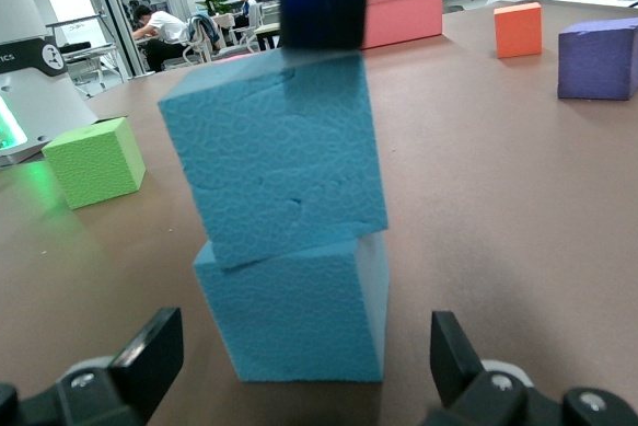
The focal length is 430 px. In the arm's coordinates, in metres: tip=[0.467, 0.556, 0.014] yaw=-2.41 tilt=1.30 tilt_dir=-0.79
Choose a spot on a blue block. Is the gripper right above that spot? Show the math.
Blue block: at (602, 53)
Where the gripper would land: (310, 319)
Error right in the image ≈ 0.250 m
Error up in the image ≈ 0.240 m
Image right, in the arm's axes = (cos(yaw), sin(yaw)) = (cos(-2.41), sin(-2.41)) = (-0.744, -0.668)
Image up, in the arm's axes = (-sin(yaw), cos(yaw)) = (0.668, -0.744)
Move = error right × image right + error up × image up = 0.250 × (-0.744, -0.668) + 0.240 × (0.668, -0.744) = (-0.026, -0.346) m
New position = tip + move = (0.467, 0.556) + (-0.026, -0.346) = (0.441, 0.210) m
Distance to move = √((-0.026)² + (-0.346)²) = 0.347 m
Lined up (within 0.02 m)? 0.347 ≥ 0.02, so no
